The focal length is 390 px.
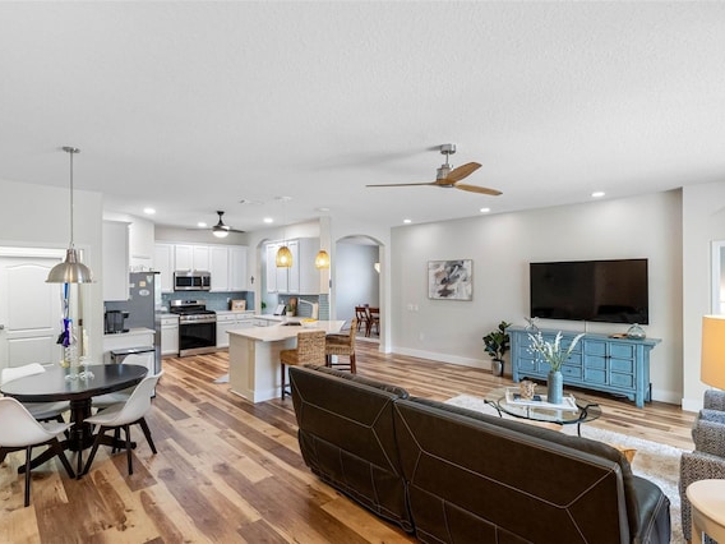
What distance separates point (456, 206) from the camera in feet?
19.4

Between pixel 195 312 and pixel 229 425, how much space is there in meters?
4.64

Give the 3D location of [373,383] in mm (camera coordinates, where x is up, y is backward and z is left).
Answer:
(-745, -2571, -74)

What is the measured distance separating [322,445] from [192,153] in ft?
8.87

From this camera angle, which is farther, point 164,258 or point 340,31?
point 164,258

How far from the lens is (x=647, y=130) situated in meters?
2.87

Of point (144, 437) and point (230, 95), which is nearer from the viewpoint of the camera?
point (230, 95)

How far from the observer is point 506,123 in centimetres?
276

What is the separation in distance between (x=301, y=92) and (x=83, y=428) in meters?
3.41

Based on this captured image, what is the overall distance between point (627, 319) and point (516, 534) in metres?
4.41

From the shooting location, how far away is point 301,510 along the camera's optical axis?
8.67ft

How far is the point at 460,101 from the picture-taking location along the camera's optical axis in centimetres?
243

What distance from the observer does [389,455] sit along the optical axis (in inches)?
91.2

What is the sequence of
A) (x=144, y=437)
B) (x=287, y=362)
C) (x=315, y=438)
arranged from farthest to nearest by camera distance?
1. (x=287, y=362)
2. (x=144, y=437)
3. (x=315, y=438)

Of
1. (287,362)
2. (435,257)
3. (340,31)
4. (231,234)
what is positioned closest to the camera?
(340,31)

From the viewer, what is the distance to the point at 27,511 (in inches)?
104

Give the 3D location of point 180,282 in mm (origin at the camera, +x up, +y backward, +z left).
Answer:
(-228, -8182, 3817)

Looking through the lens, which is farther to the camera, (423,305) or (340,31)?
(423,305)

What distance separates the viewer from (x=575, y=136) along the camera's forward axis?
3.00m

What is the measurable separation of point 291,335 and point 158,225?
15.8ft

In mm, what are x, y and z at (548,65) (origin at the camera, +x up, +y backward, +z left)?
(1089, -2017, -983)

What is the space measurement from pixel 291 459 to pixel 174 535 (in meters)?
1.15

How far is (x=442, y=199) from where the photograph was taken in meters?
5.42
